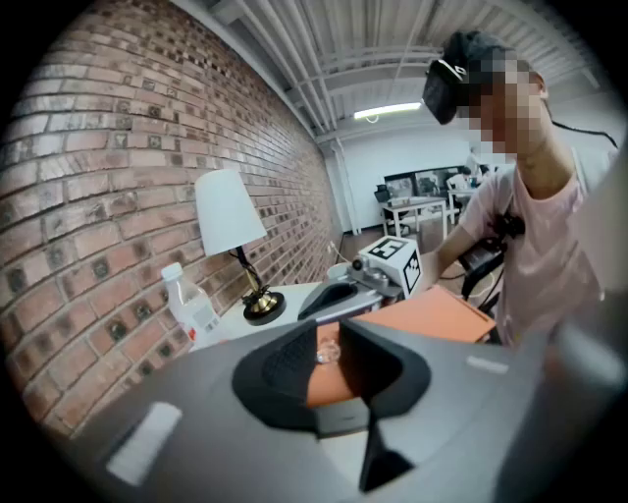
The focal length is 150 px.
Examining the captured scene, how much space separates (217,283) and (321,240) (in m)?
1.231

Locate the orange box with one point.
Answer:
(432, 314)

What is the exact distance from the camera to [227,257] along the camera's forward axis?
0.467 m

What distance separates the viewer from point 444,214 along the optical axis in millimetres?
1461

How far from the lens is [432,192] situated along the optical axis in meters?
2.577

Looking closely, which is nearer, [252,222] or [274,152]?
[252,222]

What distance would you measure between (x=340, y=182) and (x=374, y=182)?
0.683m

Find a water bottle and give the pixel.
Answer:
(191, 305)

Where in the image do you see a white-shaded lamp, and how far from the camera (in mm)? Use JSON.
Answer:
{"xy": [230, 210], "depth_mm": 262}

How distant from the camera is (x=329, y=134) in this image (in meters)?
2.319

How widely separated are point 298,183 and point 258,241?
0.810 metres

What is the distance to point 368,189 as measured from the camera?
2807 millimetres

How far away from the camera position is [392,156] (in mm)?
2529

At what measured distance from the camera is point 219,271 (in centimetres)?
42.7

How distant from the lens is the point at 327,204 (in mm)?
2157

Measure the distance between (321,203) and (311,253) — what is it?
0.895 meters

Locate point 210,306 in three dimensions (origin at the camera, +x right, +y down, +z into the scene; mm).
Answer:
(-168, 90, 199)

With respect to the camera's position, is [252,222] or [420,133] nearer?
[252,222]

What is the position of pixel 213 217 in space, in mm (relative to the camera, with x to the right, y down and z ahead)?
(-199, -62, 252)
